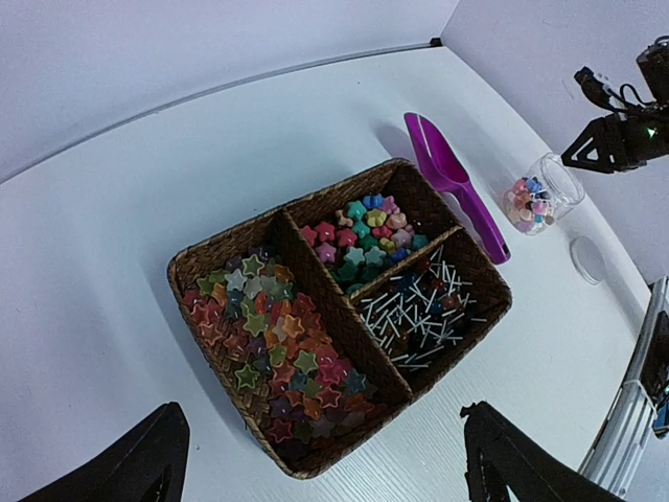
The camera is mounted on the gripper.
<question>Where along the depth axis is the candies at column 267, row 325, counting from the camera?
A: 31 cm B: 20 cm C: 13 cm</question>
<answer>A: 31 cm</answer>
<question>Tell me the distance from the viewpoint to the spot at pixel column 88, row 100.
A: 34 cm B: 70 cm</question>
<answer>A: 34 cm</answer>
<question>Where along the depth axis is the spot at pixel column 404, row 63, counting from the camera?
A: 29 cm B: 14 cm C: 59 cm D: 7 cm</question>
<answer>C: 59 cm</answer>
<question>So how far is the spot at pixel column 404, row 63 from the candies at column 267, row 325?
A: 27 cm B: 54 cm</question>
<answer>B: 54 cm</answer>
